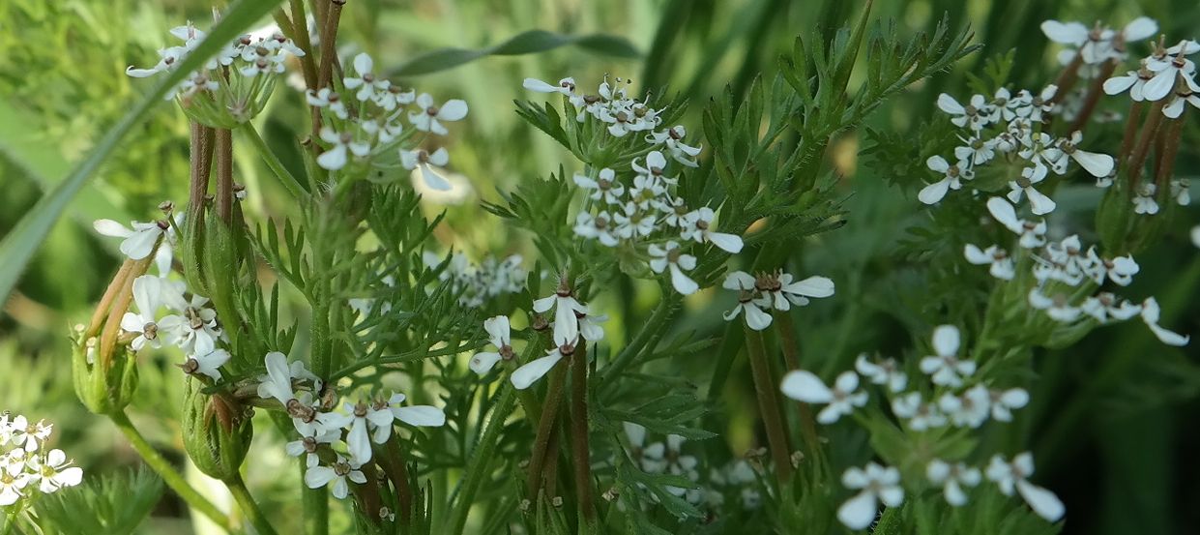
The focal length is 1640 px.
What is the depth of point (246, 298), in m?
0.153
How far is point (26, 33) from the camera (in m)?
0.216
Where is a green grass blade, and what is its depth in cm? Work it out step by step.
Position in the image: (516, 49)
Edges: (389, 74), (627, 40)
Apparent span = sqrt((627 - 389)**2 + (74 - 40)**2) = 240 px
Real span ~ 2.9 cm
Distance = focal length * real span / apparent span = 1640 * 2.9 / 240 = 19.8 cm
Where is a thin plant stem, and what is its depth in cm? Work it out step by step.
Position in the image: (581, 433)
Edges: (580, 344), (587, 521)
Apparent span = sqrt((587 - 580)**2 + (521 - 344)**2) = 177 px
Real span ~ 1.7 cm
Distance = focal length * real span / apparent span = 1640 * 1.7 / 177 = 15.8 cm
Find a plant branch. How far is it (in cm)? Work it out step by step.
Position in the image: (168, 471)
Edges: (109, 414), (229, 530)
Apparent span = sqrt((229 - 109)**2 + (530 - 414)**2) = 167 px
Real span ~ 1.7 cm
Distance = focal length * real span / apparent span = 1640 * 1.7 / 167 = 16.7 cm
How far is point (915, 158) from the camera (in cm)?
17.0
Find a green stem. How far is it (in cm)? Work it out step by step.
Position in the image: (768, 404)
Edges: (747, 326), (786, 481)
Apparent span = sqrt((786 - 747)**2 + (481 - 326)**2) = 160 px
Real span ~ 1.6 cm
Distance = focal length * real span / apparent span = 1640 * 1.6 / 160 = 16.4 cm
